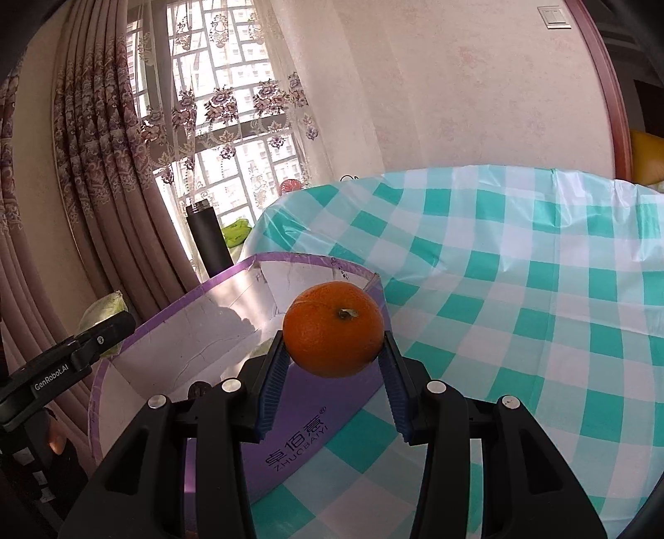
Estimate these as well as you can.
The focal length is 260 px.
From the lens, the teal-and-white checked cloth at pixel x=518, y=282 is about 33.5cm away.
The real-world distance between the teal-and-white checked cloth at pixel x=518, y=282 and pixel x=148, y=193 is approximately 96.8cm.
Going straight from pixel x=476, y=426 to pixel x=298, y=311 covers 8.3cm.
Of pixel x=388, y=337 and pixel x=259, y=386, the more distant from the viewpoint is pixel x=388, y=337.
